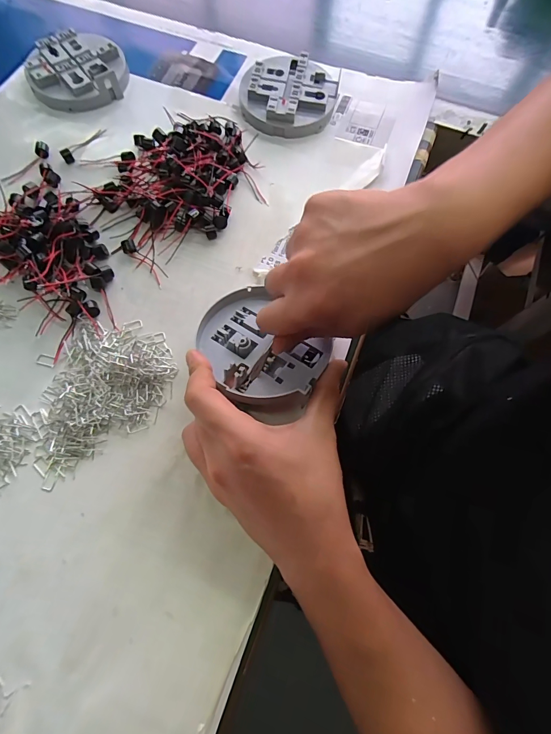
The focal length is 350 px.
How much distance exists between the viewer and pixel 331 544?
203 mm

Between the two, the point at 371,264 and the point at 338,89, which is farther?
the point at 338,89

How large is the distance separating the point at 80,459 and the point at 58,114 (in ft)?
1.22

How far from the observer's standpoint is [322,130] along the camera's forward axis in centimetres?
37.5

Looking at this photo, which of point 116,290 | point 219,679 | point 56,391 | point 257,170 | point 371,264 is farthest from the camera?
point 257,170

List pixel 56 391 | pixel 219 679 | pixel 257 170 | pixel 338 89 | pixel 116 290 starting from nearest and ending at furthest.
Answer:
pixel 219 679 → pixel 56 391 → pixel 116 290 → pixel 257 170 → pixel 338 89

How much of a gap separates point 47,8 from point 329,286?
1.851 ft

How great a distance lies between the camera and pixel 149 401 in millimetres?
282

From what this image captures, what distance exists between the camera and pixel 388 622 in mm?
227

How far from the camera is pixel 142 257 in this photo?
325 millimetres

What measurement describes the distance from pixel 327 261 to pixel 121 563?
247 millimetres

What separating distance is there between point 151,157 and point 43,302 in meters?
0.17

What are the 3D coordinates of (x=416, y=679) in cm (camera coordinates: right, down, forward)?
(9.1, 20.3, 22.8)

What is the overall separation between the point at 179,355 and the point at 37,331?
122mm

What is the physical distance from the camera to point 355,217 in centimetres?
20.8

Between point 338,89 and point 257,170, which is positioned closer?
point 257,170

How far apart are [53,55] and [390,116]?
378mm

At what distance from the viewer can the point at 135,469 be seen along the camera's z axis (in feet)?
0.88

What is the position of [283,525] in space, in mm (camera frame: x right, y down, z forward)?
(5, 95, 210)

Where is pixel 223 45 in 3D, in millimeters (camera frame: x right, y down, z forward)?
(-61, -377, 412)

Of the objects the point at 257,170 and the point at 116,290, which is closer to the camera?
the point at 116,290

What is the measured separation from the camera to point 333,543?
204 millimetres

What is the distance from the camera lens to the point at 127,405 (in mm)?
277
